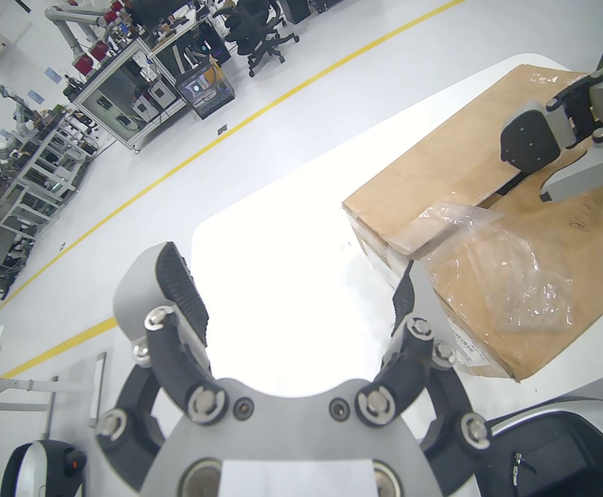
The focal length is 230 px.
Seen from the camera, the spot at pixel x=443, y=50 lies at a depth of 146.9 cm.
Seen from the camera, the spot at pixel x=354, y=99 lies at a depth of 160.9 cm.
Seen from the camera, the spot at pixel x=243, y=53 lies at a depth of 253.5 cm.
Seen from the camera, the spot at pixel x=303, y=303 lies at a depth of 42.9 cm.
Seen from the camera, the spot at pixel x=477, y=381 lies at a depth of 27.8 cm.
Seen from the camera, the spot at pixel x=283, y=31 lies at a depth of 285.6 cm.
